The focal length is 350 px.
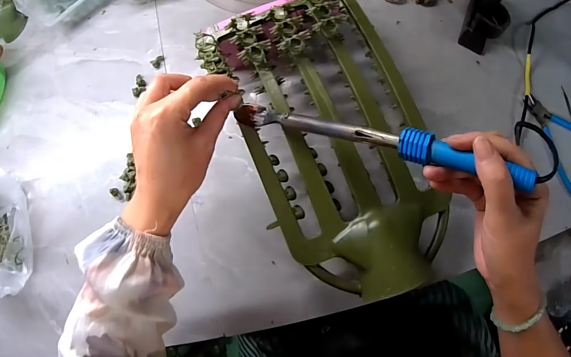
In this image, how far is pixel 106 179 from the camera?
44.6cm

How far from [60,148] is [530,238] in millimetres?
604

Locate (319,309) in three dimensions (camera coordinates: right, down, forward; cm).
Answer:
(4.0, 14.8, 37.6)

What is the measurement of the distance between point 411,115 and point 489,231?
0.16 metres

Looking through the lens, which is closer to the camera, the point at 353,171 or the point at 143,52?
the point at 353,171

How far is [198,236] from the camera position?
0.41m

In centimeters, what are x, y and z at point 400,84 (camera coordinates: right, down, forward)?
(12.4, -10.3, 35.2)

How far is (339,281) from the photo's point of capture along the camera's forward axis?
0.34 meters

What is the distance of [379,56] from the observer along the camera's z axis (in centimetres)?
35.4

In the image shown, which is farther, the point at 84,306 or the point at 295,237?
the point at 295,237

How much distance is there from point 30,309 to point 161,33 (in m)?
0.49

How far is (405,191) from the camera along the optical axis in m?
0.33

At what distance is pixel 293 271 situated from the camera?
392mm

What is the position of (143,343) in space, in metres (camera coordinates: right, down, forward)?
(-0.131, 0.151, 0.276)

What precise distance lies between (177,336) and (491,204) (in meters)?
0.38

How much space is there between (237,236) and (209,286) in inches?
2.75

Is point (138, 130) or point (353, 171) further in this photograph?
point (353, 171)

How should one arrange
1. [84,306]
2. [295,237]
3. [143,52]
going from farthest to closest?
[143,52] > [295,237] > [84,306]

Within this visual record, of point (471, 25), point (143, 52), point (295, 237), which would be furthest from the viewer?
point (143, 52)

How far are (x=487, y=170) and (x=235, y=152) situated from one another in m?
0.30

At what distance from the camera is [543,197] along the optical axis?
21.2 cm

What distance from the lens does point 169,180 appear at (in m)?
0.27

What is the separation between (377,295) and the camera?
1.021 feet
